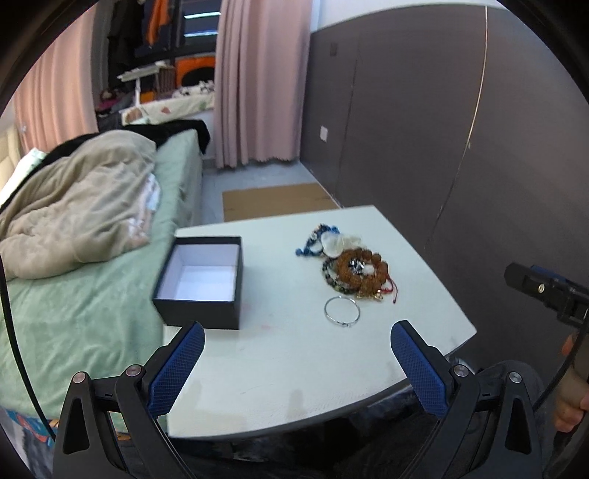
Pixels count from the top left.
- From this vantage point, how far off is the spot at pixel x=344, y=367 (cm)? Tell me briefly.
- Around 24.3 cm.
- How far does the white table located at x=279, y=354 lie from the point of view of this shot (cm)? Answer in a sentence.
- It's about 25.3 cm away.
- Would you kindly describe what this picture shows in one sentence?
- A gripper with blue-padded fingers faces a white table holding an open box and a small group of bracelets and beads, with a bed on the left, a dark wall on the right and pink curtains behind.
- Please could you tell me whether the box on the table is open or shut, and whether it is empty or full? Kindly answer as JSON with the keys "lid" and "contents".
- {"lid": "open", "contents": "empty"}
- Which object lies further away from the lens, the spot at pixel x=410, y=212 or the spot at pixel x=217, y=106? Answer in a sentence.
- The spot at pixel x=217, y=106 is farther.
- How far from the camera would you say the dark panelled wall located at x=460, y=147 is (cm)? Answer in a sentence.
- It's 51.7 cm away.
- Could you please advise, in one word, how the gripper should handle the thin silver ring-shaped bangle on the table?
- Gently
